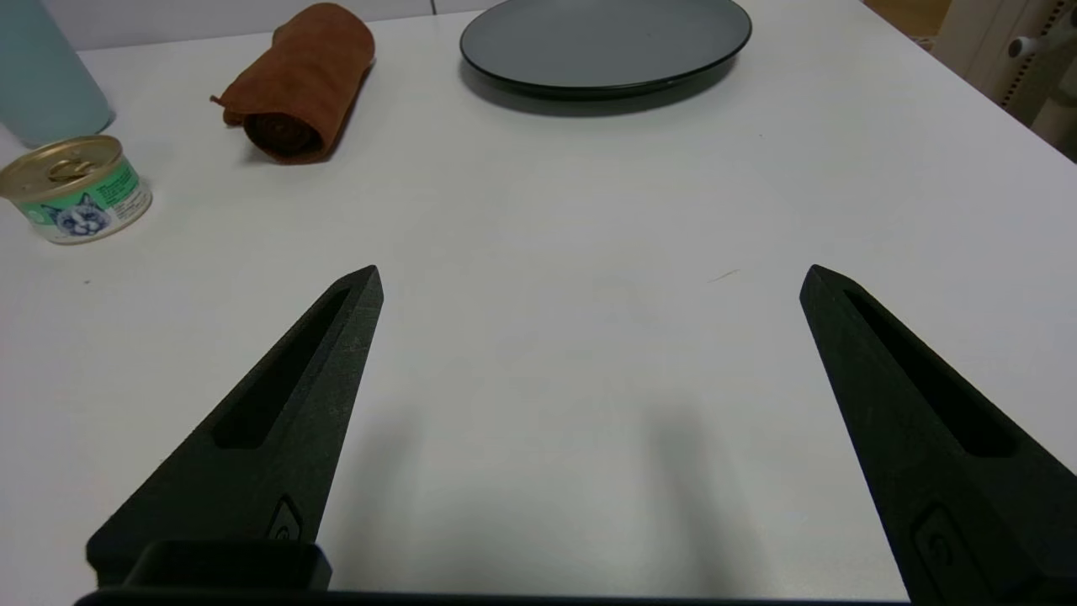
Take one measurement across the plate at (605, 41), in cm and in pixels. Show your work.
Actual size ≈ 21.3 cm
Opposite edges: (460, 50), (740, 50)
Size in pixels = 740 - 460 = 280 px
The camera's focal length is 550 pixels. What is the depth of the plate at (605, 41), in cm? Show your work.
Depth = focal length * actual size / size in pixels = 550 * 21.3 / 280 = 41.8 cm
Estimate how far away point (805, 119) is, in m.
0.37
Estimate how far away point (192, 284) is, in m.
0.28
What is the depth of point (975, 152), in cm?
32.4
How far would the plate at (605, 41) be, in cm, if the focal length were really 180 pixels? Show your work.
Depth = focal length * actual size / size in pixels = 180 * 21.3 / 280 = 13.7 cm
